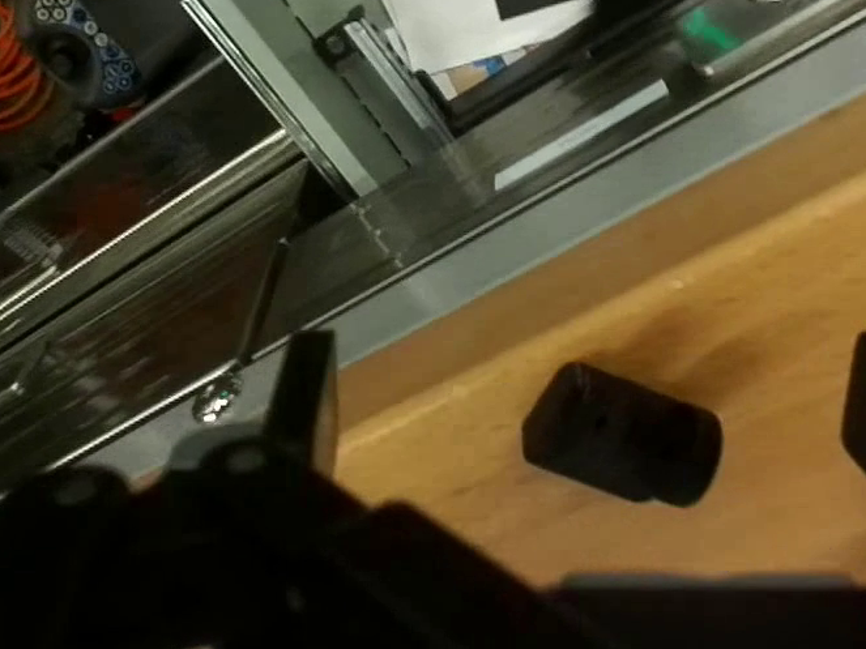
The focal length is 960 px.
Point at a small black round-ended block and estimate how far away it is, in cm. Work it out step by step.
Location: (621, 436)
Edge pixels: (533, 405), (716, 473)
Apparent span = √((716 - 533)² + (473 - 405)²) = 195 px
Real span ≈ 4.7 cm
Distance = focal length · real span / apparent span = 960 · 4.7 / 195 = 23.1 cm
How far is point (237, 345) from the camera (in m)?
0.37
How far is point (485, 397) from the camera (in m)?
0.26
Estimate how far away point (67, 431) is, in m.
0.41
